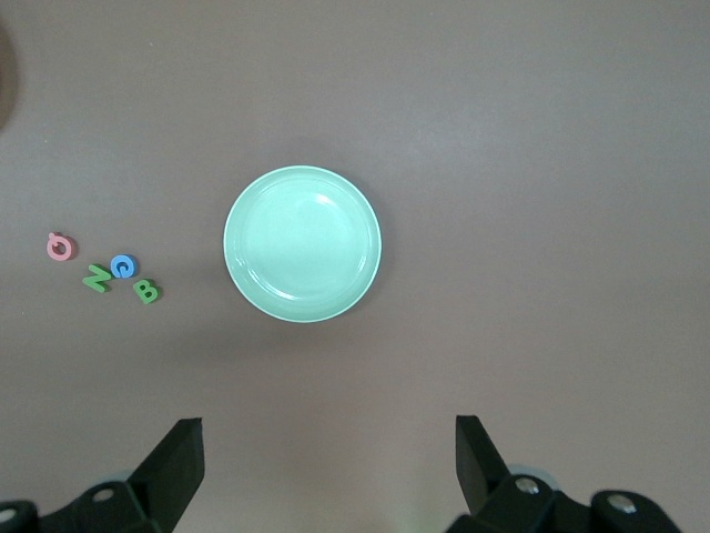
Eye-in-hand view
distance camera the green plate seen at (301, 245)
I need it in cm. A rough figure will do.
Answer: 56 cm
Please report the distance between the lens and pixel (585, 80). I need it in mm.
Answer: 530 mm
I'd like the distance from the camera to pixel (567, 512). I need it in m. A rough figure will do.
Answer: 0.10 m
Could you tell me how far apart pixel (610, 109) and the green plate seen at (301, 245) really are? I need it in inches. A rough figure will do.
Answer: 17 in
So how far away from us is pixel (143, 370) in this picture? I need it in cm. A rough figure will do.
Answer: 60 cm
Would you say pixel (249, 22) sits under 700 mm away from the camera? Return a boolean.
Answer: True
